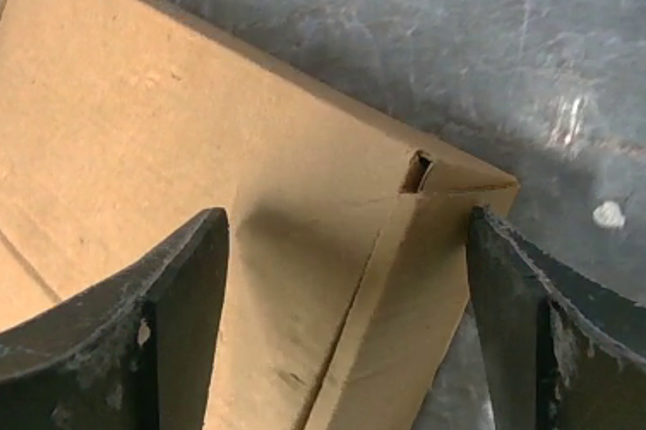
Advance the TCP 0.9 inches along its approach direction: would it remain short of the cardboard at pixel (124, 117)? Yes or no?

yes

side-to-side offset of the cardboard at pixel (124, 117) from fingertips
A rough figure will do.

6 centimeters to the left

